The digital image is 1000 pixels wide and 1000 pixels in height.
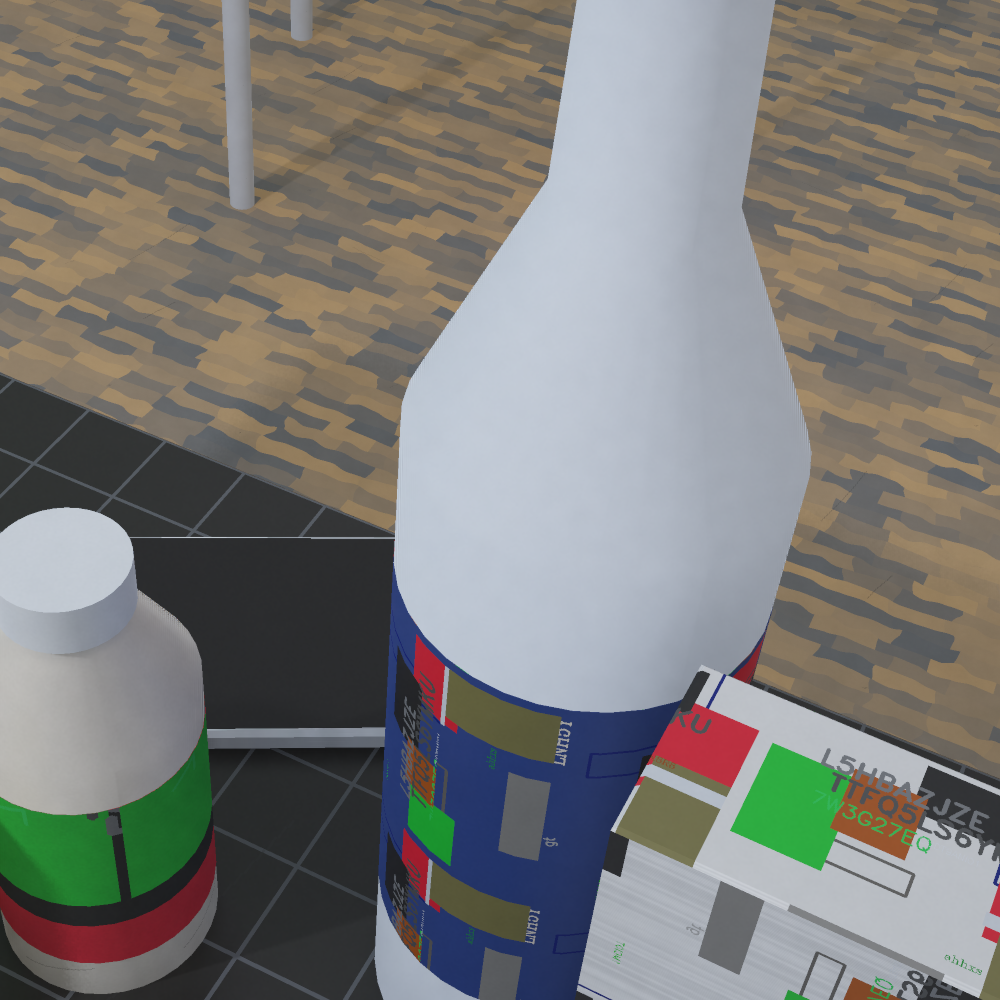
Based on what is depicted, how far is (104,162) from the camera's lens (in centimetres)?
200.2

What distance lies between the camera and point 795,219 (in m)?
2.03

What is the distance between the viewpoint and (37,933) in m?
0.41

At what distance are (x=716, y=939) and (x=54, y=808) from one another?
6.65 inches

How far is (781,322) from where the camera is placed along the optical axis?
74.24 inches

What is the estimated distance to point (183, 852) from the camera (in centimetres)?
40.8

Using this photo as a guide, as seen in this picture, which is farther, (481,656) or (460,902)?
(460,902)

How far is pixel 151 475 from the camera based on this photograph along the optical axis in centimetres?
56.2

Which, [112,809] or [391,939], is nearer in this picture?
[112,809]

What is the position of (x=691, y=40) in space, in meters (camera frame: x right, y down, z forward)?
(0.027, -0.065, 0.245)

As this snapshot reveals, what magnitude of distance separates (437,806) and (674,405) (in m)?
0.12

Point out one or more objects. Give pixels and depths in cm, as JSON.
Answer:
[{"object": "bottle", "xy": [98, 762], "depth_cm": 36.8}]

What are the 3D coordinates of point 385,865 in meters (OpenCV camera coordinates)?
(-0.027, 0.085, 0.398)

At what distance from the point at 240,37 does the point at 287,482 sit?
0.50m

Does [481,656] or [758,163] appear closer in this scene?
[481,656]

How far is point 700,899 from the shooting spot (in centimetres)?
26.3

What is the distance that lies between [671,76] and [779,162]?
192.2 cm

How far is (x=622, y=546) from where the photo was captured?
0.944 ft
